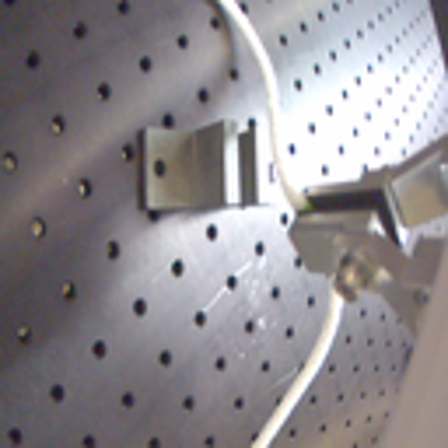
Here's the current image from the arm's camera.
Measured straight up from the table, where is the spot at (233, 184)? about 1.1 inches
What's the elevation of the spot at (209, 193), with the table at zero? about 0.6 inches
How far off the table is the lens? about 6.2 inches
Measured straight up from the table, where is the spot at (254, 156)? about 1.0 inches
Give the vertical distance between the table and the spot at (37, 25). about 0.0 inches
